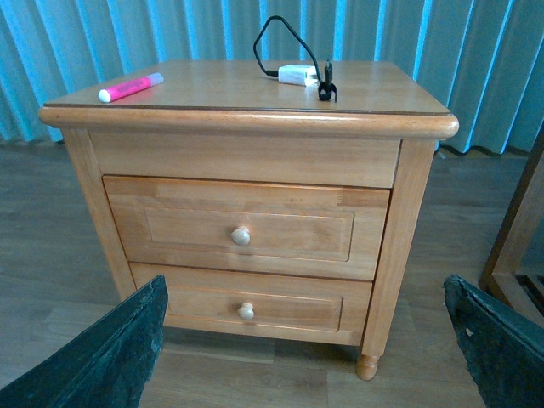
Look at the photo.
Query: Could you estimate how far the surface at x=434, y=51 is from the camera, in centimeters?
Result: Maybe 131.3 cm.
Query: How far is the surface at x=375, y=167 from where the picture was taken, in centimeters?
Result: 38.8 cm.
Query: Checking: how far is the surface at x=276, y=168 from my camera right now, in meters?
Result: The depth is 0.406 m.
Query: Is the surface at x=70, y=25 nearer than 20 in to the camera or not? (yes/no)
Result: no
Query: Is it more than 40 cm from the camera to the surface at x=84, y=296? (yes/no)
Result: yes
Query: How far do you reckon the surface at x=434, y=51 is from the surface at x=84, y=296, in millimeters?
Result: About 1459 mm.
